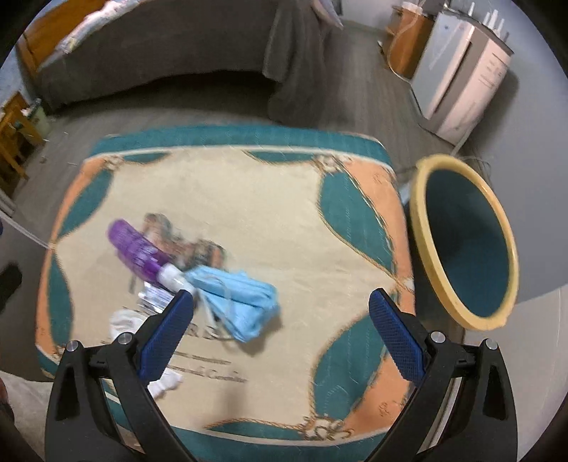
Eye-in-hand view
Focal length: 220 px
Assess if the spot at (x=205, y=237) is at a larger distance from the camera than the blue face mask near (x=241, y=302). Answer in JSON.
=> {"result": true}
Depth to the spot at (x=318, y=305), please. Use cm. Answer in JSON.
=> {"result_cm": 19.2}
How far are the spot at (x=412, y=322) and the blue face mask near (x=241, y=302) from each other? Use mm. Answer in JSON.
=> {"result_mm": 134}
